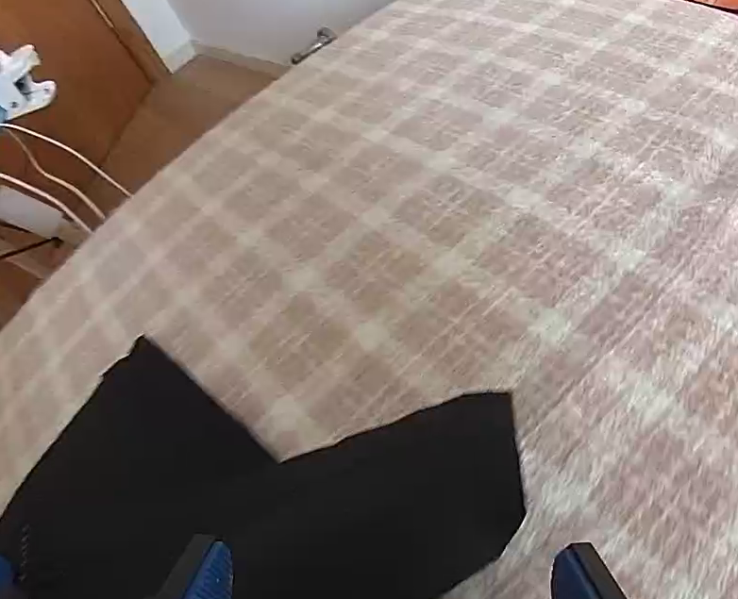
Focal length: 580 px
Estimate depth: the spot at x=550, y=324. It's roughly 0.164 meters from the lens.
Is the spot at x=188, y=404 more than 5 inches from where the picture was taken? yes
